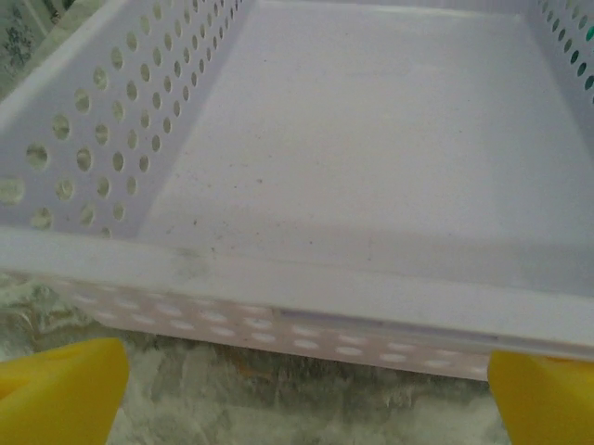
[request] How much distance separates the camera from the basket at (351,181)?
[reply] Approximately 212 mm.
[request] hmm, the basket at (351,181)... left of my hand or right?
[reply] Right.
